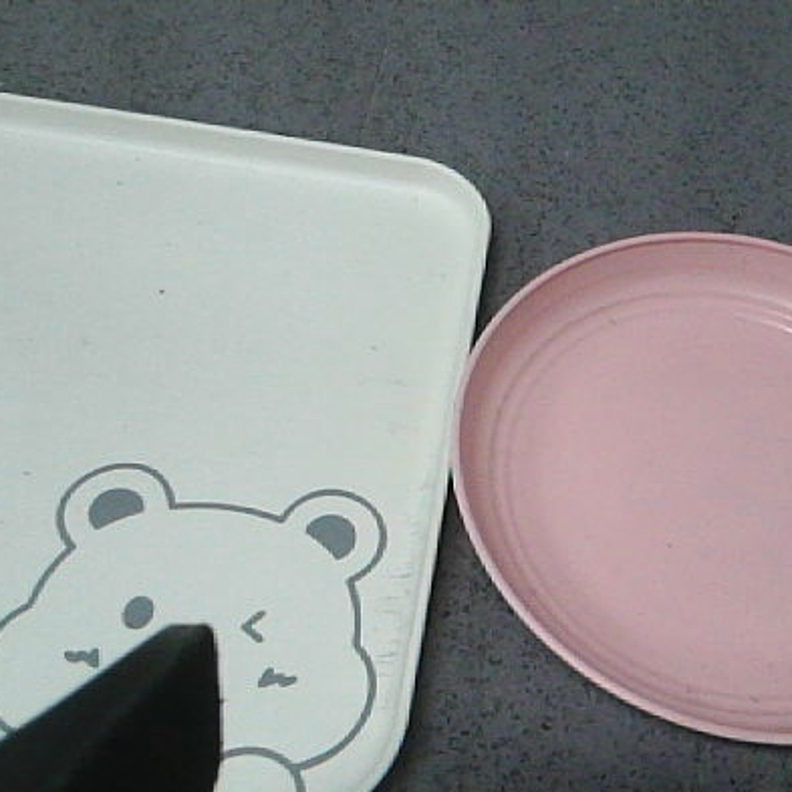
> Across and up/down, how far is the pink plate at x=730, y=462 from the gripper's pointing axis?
7.2 centimetres right / 6.3 centimetres down
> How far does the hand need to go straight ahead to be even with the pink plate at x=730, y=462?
23.5 centimetres
